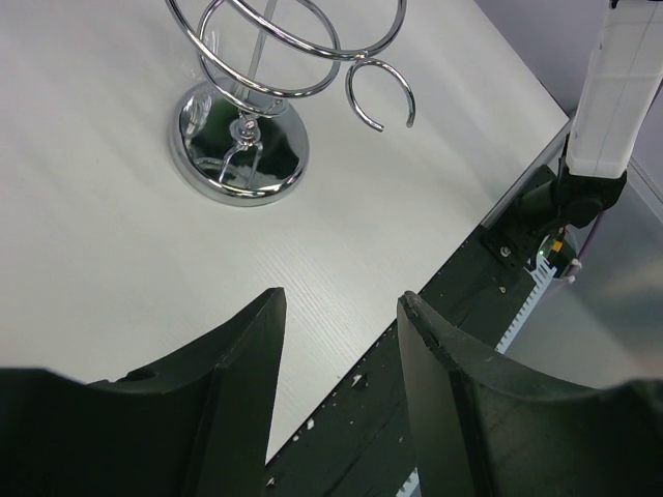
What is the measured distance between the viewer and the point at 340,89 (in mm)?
512

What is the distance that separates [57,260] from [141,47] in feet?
0.79

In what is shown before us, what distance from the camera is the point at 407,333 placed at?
0.12m

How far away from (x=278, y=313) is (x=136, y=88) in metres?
0.38

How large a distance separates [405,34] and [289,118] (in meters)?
0.26

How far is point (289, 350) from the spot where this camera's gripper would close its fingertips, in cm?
26.5

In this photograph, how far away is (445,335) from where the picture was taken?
9.9 cm

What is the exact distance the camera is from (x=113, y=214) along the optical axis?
14.53 inches

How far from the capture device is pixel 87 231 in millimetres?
357

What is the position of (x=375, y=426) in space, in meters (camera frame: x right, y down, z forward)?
(0.039, 0.178, 0.405)

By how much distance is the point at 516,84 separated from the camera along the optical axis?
0.66 m

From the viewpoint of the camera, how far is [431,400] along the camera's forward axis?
0.303 feet

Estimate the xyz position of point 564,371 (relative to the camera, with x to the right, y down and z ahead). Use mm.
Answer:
(296, 159, 523)

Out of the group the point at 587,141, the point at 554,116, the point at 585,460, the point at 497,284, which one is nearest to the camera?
the point at 585,460

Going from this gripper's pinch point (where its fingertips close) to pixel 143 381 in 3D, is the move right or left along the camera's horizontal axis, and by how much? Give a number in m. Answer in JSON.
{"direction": "left", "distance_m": 0.034}

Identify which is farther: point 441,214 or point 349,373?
point 441,214

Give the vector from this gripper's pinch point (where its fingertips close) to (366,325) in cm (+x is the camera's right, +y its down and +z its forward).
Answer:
(3.1, 6.3, 28.7)

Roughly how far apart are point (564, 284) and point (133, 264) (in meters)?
0.55

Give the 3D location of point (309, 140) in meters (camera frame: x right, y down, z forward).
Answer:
(-0.032, -0.127, 0.473)

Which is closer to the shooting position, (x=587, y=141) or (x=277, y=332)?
(x=277, y=332)

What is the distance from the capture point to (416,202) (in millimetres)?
509

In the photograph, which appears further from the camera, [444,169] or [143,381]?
[444,169]

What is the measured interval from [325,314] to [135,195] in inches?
8.63

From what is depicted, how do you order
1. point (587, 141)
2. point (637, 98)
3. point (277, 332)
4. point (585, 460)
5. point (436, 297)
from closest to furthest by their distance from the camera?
point (585, 460) → point (277, 332) → point (637, 98) → point (587, 141) → point (436, 297)

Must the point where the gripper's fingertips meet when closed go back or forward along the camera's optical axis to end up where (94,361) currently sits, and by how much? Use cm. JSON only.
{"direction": "forward", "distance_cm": 18.3}

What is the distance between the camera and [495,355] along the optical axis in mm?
88

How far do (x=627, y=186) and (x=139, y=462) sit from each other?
846 millimetres
